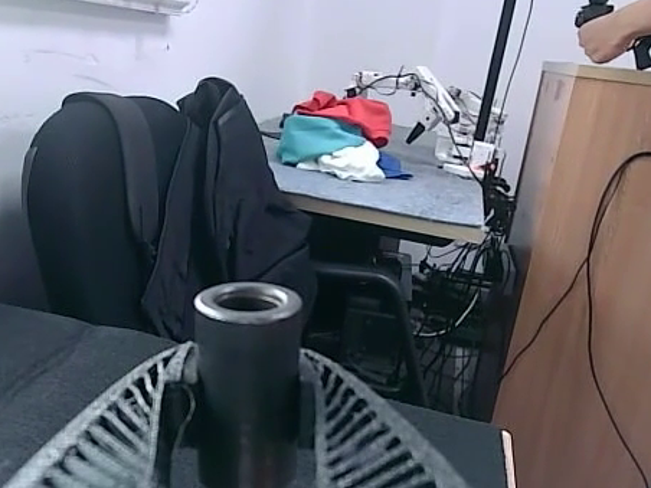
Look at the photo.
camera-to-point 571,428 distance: 1139 millimetres
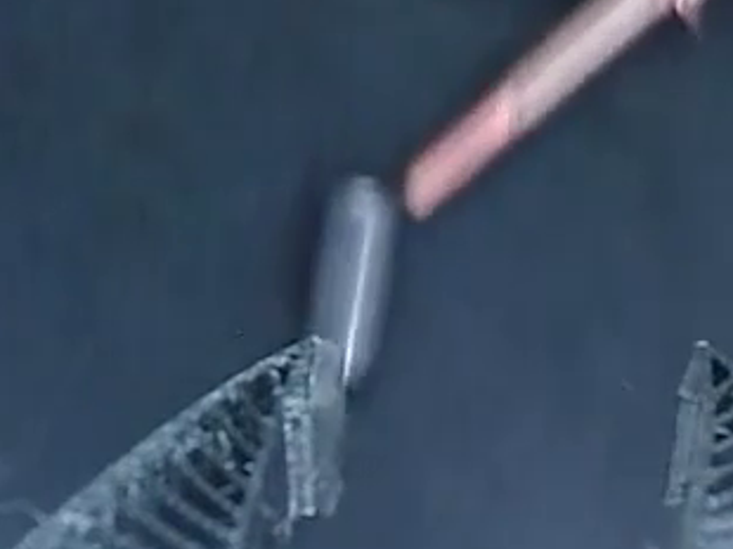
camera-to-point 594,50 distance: 206 millimetres
